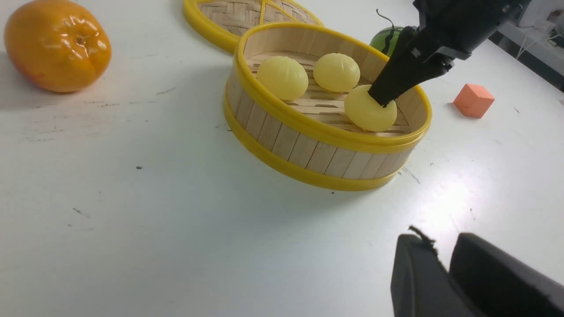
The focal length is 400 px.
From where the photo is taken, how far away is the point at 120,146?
1.128 ft

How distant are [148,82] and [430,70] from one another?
0.923 feet

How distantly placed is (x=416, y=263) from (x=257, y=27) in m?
0.40

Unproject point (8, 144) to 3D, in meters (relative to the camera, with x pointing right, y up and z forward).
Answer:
(-0.213, 0.015, 0.309)

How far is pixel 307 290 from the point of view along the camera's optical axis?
0.30 meters

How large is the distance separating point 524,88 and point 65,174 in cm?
83.6

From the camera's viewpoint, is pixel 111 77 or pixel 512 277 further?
pixel 111 77

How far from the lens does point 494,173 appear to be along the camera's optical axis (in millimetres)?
518

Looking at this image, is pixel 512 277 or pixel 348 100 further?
pixel 348 100

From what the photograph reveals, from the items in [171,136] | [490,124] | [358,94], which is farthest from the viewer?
[490,124]

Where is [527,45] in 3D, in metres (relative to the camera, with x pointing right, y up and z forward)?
(0.749, 0.366, 1.232)

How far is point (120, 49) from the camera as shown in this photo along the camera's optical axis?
1.473 ft

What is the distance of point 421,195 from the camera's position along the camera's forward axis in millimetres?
430

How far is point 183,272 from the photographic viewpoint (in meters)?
0.28

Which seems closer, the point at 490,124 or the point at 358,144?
the point at 358,144

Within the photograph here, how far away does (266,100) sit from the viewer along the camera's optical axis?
35.4cm

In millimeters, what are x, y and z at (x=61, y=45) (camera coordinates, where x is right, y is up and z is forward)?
(-182, 97, 327)

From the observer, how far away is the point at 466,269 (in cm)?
10.3

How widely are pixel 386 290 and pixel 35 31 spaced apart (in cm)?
34.9

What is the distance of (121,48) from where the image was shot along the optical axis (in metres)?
0.45

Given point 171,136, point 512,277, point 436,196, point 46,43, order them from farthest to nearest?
1. point 436,196
2. point 171,136
3. point 46,43
4. point 512,277

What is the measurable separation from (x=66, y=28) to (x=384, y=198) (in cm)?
32.7

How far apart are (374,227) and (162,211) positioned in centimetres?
18.9
